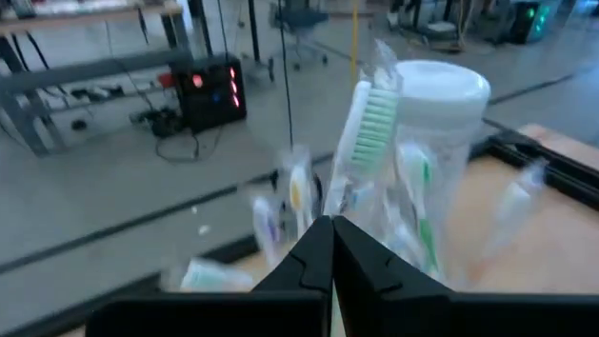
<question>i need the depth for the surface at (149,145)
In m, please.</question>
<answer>roughly 2.240 m</answer>
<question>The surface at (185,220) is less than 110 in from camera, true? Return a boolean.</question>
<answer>true</answer>
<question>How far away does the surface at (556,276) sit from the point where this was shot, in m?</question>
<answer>roughly 0.353 m</answer>
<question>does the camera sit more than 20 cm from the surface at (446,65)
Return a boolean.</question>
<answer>true</answer>
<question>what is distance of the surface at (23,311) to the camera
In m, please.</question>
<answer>roughly 1.234 m</answer>
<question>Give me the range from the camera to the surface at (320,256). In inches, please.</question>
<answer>roughly 2.9 in</answer>
